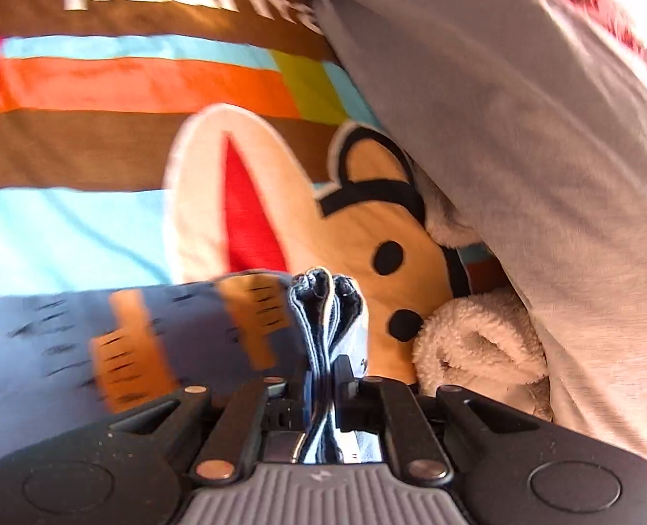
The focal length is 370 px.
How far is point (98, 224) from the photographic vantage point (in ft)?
0.66

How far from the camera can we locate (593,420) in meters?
0.27

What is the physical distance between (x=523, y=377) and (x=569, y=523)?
15.60 inches

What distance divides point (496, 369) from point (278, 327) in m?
0.25

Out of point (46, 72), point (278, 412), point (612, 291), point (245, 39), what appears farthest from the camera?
point (245, 39)

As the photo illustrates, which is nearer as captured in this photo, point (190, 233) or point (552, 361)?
point (190, 233)

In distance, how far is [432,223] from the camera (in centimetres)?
36.7

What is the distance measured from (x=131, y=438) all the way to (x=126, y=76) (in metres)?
0.27

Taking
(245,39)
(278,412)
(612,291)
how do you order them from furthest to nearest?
(245,39) → (612,291) → (278,412)

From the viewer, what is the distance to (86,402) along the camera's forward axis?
0.541ft

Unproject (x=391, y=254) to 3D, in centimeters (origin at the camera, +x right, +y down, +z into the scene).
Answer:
(6.5, -0.8, 34.4)

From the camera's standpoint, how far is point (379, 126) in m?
0.38

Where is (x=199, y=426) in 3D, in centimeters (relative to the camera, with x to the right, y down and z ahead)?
(-2.9, 3.7, 7.4)

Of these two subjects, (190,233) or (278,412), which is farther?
(190,233)

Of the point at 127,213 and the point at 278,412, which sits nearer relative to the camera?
the point at 278,412

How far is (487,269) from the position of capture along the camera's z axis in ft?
1.39

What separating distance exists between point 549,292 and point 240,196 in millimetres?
270

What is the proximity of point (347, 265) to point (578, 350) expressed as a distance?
0.23 meters

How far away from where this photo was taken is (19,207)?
16.8 cm

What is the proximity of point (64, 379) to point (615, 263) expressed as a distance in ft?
1.30

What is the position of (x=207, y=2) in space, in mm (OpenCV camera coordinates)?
(-117, -265, 284)

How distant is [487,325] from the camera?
1.065ft

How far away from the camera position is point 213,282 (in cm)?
23.3
